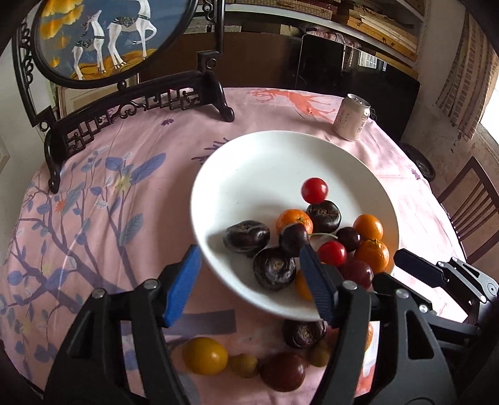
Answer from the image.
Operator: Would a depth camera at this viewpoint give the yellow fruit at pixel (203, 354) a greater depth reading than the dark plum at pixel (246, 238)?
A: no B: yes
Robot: A
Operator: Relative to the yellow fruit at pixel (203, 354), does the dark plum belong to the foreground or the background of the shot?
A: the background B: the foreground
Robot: A
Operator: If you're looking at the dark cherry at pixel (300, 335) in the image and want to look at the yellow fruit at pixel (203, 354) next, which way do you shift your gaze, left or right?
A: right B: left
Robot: B
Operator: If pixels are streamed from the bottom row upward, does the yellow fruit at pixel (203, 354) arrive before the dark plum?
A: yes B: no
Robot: A
